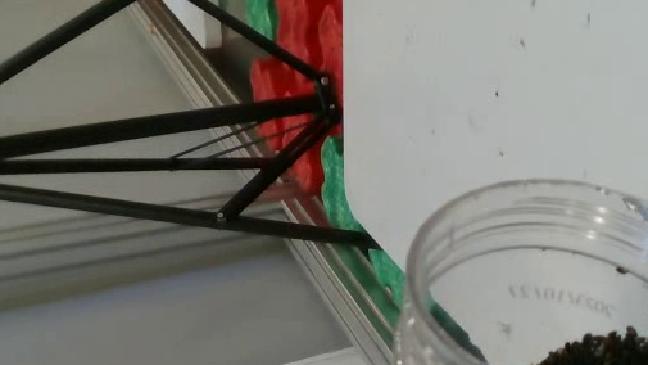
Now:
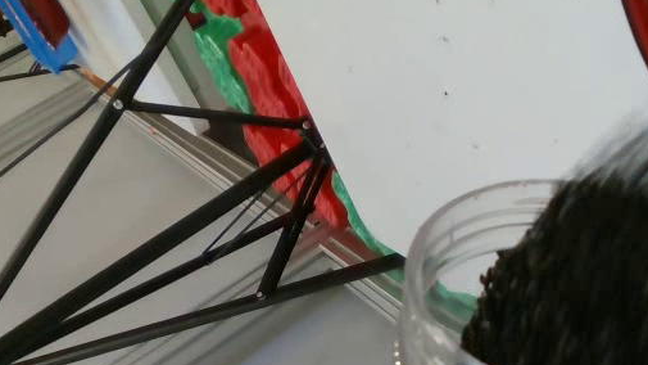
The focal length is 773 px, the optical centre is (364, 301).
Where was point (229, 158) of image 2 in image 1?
[218, 84]
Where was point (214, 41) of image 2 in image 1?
out of view
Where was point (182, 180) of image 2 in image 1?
[163, 88]
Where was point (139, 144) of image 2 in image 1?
[130, 37]
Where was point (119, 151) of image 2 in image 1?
[109, 34]
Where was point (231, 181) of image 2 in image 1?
[212, 104]
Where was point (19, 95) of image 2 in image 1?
out of view
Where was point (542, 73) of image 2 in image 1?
[603, 108]
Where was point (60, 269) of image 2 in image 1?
[6, 119]
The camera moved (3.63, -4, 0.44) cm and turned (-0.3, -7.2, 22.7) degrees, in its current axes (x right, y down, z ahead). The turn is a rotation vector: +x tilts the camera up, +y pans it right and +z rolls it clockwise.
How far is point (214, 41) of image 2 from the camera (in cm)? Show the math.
Match in image 1: out of view, so can't triangulate
Depth ≈ 109.9 cm
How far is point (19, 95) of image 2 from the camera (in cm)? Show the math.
Match in image 1: out of view, so can't triangulate
Depth ≈ 299.8 cm
